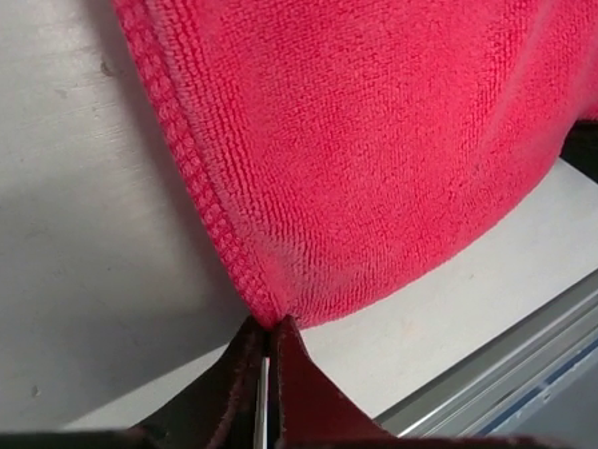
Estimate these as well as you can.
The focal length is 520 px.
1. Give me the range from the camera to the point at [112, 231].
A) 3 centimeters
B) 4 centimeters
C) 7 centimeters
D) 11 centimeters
D)
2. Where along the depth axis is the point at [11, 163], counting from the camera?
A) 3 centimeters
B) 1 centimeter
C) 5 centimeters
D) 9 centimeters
D)
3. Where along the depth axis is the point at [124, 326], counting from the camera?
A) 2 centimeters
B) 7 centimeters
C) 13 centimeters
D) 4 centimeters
C)
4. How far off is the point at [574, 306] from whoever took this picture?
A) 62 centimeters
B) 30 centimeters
B)
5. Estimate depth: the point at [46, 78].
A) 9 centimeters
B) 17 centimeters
A)
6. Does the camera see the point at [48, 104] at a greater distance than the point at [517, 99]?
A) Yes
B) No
B)
